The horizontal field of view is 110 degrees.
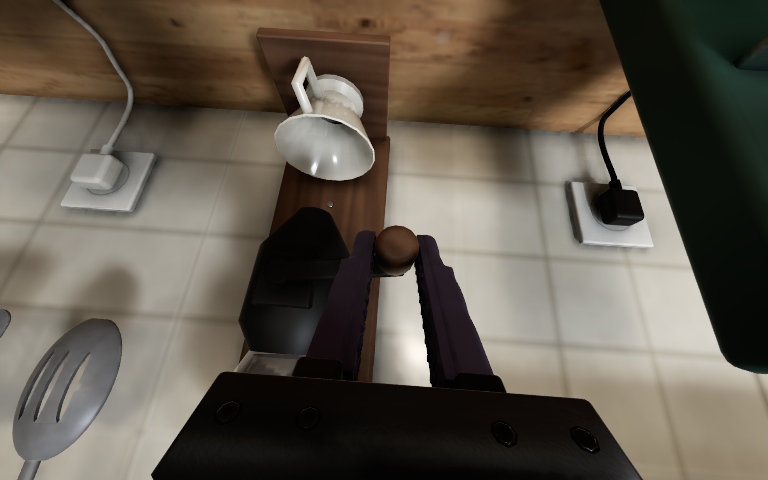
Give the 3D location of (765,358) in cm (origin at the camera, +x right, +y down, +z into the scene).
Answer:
(15.0, 4.7, 10.7)

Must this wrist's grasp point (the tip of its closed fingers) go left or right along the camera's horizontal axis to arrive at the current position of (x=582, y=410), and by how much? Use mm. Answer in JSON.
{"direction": "right", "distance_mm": 34}

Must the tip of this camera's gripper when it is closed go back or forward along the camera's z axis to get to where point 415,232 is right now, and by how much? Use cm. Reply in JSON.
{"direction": "forward", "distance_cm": 16.1}

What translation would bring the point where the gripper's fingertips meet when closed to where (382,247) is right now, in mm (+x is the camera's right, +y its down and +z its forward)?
(-8, 1, -30)

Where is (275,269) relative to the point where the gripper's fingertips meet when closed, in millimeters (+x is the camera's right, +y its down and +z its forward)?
(-76, 16, 7)

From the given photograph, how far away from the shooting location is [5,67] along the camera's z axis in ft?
1.152

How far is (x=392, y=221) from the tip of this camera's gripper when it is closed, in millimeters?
167

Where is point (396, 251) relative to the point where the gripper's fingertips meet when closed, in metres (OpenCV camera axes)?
(-0.001, 0.003, -0.031)

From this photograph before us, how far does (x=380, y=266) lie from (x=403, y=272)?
0.044ft

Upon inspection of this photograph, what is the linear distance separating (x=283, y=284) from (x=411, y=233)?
9.2 cm

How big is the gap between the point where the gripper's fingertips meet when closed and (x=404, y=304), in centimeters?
14.7

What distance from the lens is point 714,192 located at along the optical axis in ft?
0.418

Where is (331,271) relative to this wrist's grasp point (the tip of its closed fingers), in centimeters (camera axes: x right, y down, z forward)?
(-4.1, 1.7, 0.7)

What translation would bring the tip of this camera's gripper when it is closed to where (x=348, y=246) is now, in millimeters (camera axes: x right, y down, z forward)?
(-46, 4, 135)

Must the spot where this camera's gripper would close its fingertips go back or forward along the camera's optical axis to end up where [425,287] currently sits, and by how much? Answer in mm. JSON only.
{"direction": "back", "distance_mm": 51}

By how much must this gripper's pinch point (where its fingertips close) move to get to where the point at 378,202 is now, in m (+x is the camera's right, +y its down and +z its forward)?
(-0.013, -0.048, 0.156)

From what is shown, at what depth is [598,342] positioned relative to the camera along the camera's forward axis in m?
0.287

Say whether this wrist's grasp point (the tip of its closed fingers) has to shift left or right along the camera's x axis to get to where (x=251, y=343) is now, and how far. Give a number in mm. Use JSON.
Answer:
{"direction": "left", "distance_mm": 100}

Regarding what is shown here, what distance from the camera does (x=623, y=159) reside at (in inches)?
14.68
